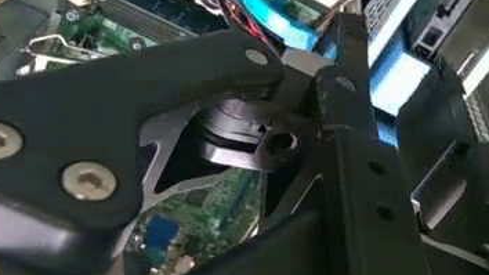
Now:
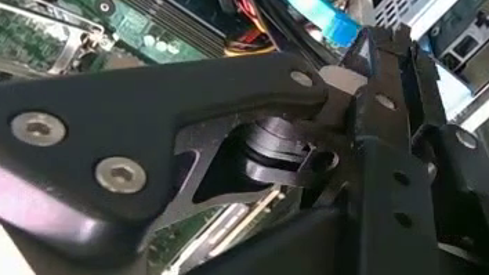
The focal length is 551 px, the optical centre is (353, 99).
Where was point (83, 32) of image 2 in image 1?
hidden
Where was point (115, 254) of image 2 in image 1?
on the gripper
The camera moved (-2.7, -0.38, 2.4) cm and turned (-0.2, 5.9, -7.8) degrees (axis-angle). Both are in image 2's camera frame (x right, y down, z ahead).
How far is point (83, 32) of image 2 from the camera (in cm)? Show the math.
Match in image 1: hidden, so can't triangulate
Depth by eye ≈ 32.1 cm
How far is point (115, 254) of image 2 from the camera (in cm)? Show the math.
Match in image 1: it moves with the camera, so can't triangulate
Depth by eye ≈ 6.7 cm
